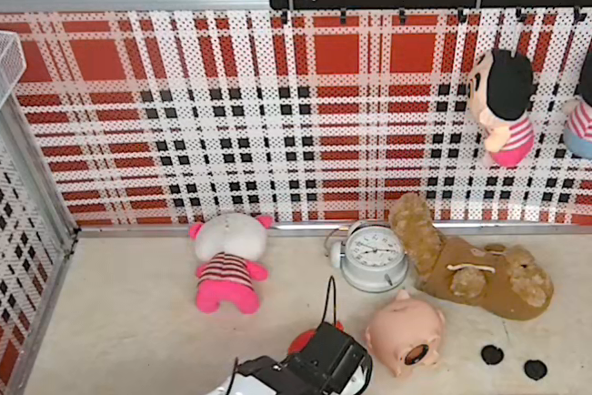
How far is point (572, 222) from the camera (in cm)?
128.0
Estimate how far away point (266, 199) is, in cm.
125.5
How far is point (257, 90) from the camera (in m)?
1.065
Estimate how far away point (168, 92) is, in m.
1.060
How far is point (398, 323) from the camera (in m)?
1.003
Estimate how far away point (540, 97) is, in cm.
108.3
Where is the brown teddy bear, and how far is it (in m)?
(498, 279), 1.044 m
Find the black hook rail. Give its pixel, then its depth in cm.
(279, 2), 90.3 cm
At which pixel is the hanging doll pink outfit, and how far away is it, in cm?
(503, 90), 98.4 cm
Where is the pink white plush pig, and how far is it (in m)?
(229, 247), 1.131 m
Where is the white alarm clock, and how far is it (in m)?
(369, 257), 1.144 m
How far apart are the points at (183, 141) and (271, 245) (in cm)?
23.2
